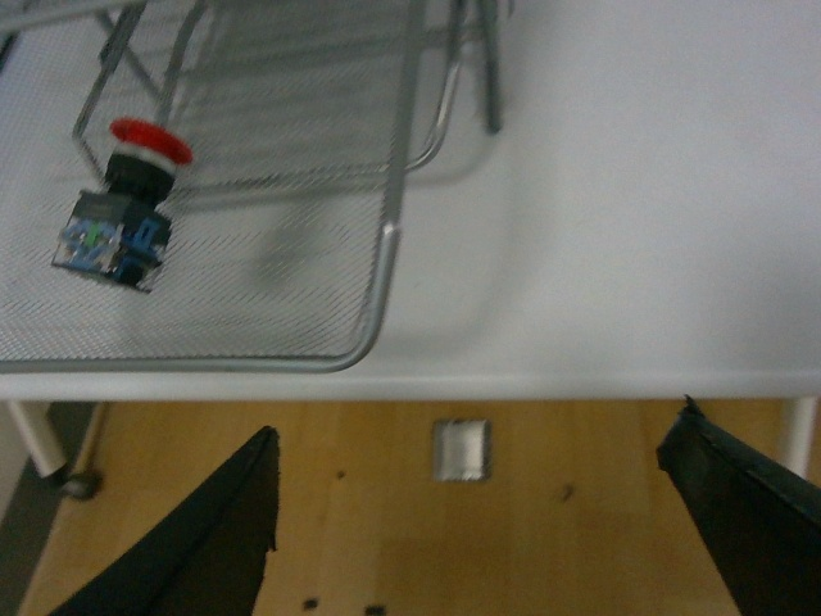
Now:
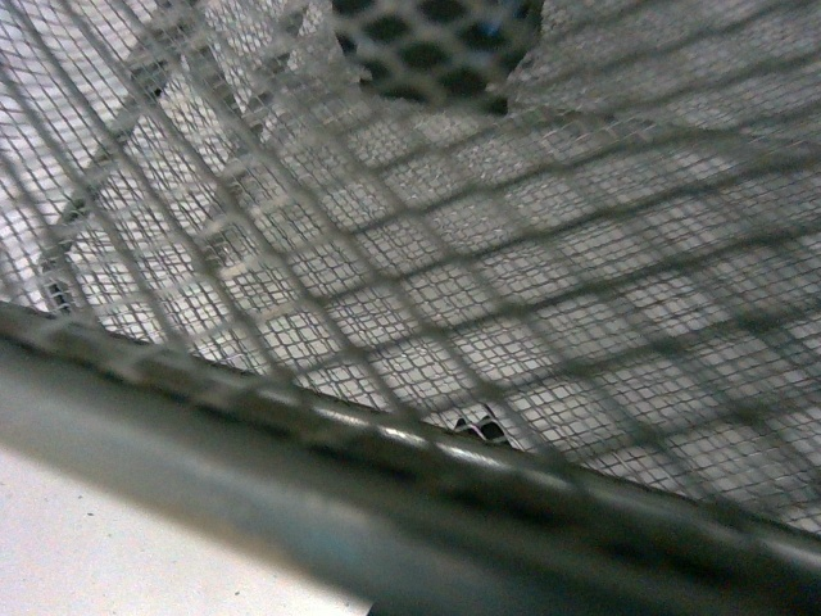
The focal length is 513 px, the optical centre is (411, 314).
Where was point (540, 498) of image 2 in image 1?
on the gripper
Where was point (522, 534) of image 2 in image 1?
on the gripper
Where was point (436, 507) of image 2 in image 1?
on the gripper
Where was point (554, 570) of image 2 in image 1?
on the gripper
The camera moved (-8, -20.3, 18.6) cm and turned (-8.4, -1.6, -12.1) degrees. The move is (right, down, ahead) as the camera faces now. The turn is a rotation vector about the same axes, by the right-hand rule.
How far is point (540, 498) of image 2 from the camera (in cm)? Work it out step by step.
Same point in image 1: it moves with the camera, so can't triangulate
Depth by eye: about 7.2 cm
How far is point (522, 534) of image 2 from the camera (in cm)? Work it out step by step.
Same point in image 1: it moves with the camera, so can't triangulate
Depth by eye: about 6.8 cm
